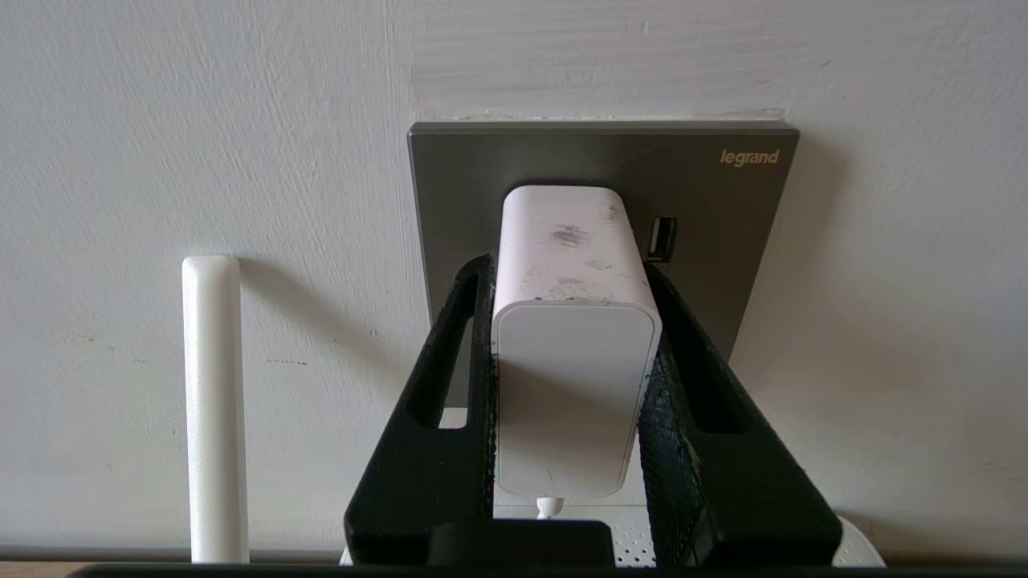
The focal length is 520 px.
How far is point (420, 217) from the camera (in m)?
0.130
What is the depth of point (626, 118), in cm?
12.1
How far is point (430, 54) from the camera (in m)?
0.115
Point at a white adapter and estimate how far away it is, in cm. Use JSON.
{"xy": [574, 345], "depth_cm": 9.5}
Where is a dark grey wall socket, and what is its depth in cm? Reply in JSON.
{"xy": [723, 208], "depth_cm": 12.5}
